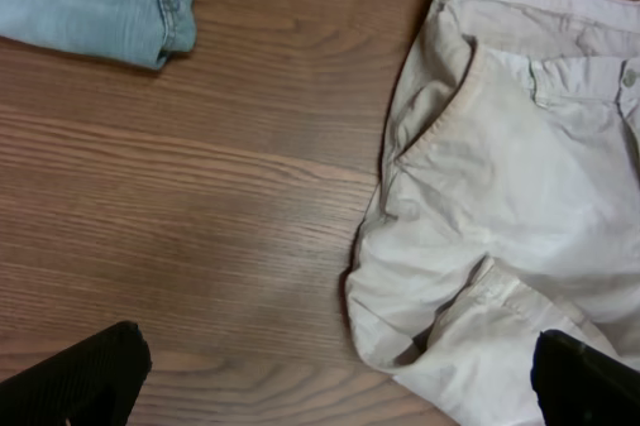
### Operator question: how far should I jog the arm left/right and up/down to center on the cloth at pixel (113, 14)? No need to be exact.
16 centimetres to the left and 6 centimetres up

### How far should I advance the hand so its fingertips are level with the cloth at pixel (113, 14)? No need to be exact.
around 24 centimetres

